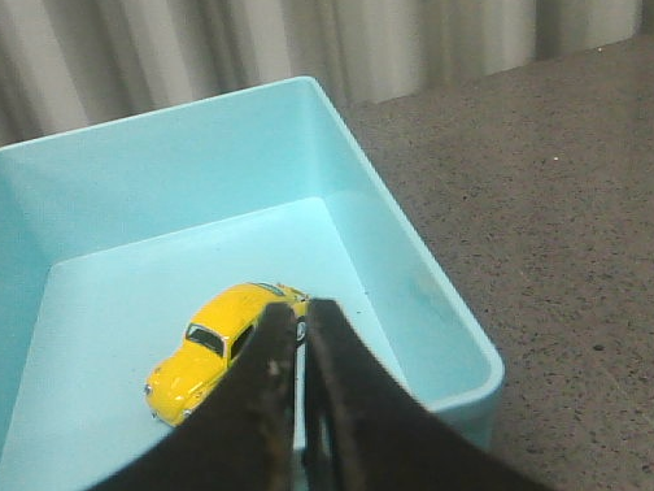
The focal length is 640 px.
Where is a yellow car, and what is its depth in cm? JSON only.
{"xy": [178, 385], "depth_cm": 33.2}
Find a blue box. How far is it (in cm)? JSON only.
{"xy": [88, 238], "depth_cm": 50.4}
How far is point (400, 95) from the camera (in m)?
0.691
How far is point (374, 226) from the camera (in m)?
0.352
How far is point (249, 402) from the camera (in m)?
0.076
